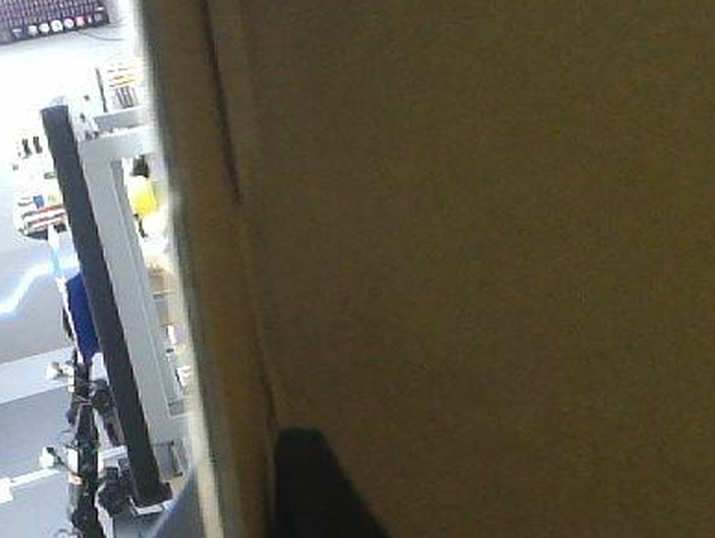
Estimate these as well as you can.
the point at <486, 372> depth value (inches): 5.7
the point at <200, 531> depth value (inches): 3.5
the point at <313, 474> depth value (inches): 4.0
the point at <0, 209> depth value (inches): 188.8
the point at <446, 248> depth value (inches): 5.5
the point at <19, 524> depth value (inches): 167.0
